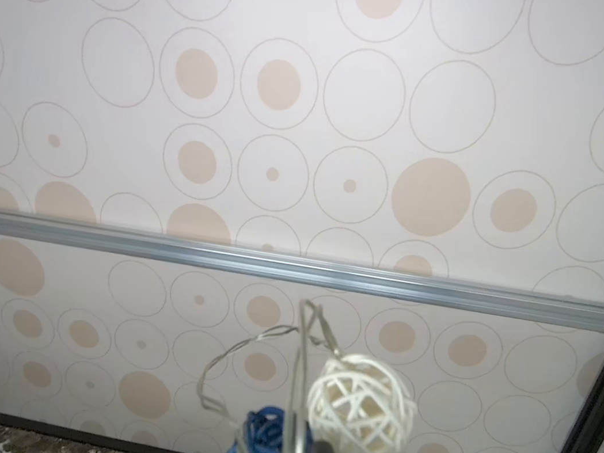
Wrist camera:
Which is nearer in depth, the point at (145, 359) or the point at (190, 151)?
The point at (190, 151)

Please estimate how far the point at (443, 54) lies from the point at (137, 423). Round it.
0.82 metres

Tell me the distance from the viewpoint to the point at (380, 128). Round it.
0.52 metres

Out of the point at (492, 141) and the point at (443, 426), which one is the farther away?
The point at (443, 426)

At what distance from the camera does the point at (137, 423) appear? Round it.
0.77 metres

